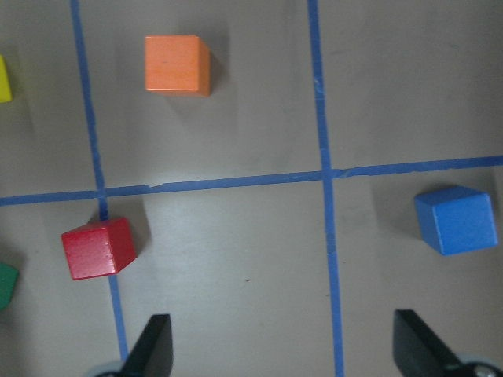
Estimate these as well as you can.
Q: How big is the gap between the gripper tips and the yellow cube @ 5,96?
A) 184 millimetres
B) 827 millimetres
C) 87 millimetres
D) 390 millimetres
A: D)
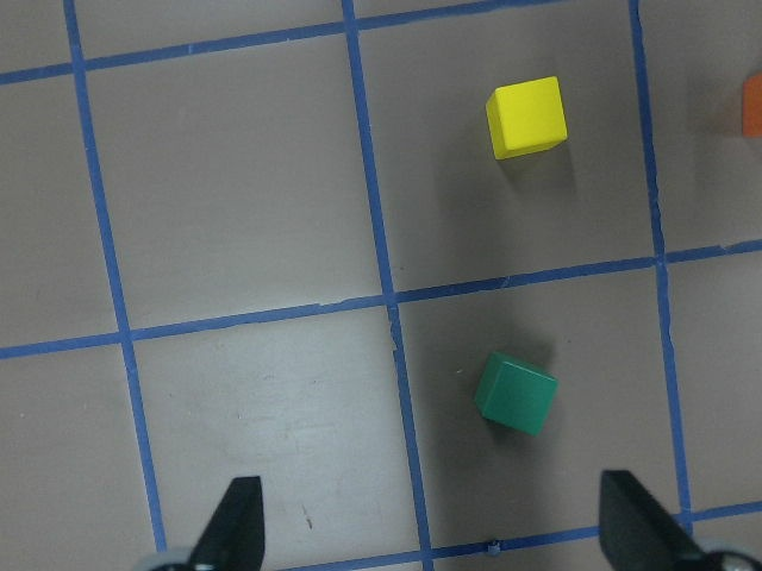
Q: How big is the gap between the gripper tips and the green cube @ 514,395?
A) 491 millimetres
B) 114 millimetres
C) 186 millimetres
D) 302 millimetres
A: D)
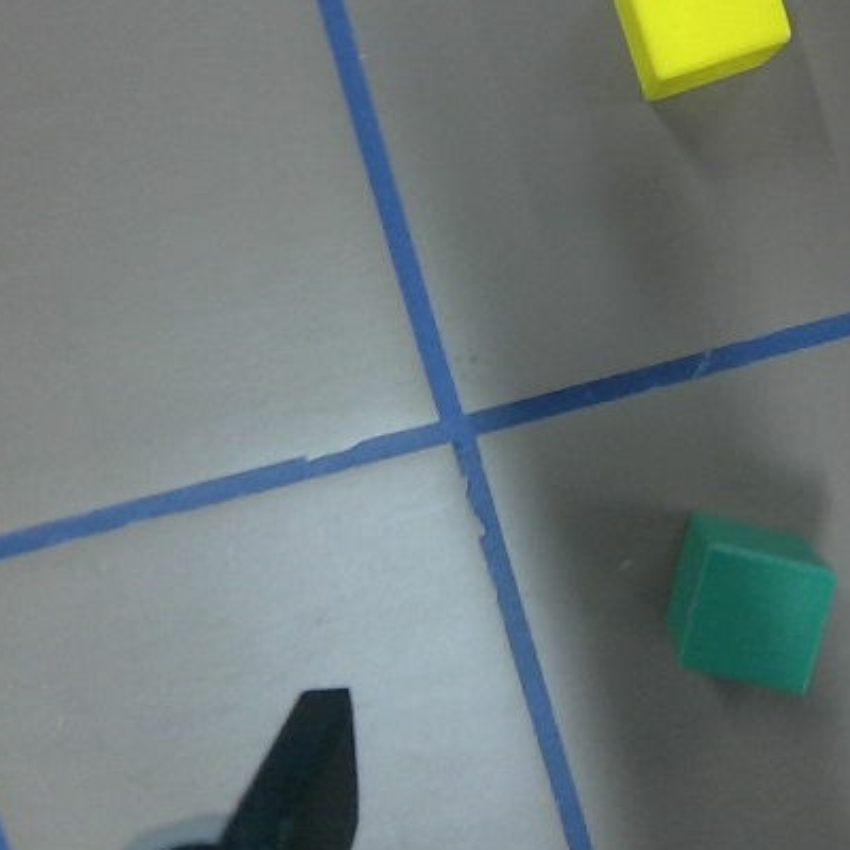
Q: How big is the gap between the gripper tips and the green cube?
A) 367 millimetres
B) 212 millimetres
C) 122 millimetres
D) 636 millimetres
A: B)
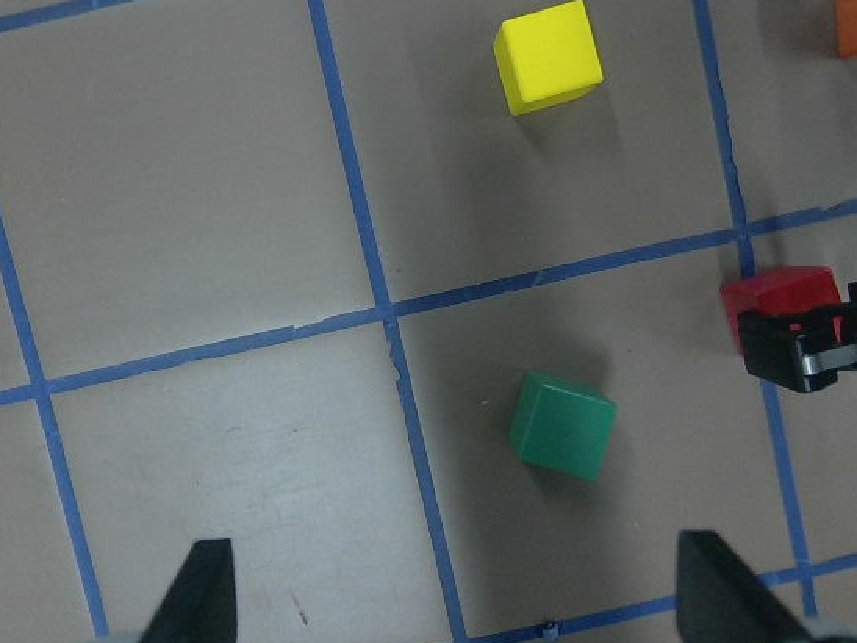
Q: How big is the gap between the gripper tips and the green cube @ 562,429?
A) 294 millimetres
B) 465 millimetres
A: A)
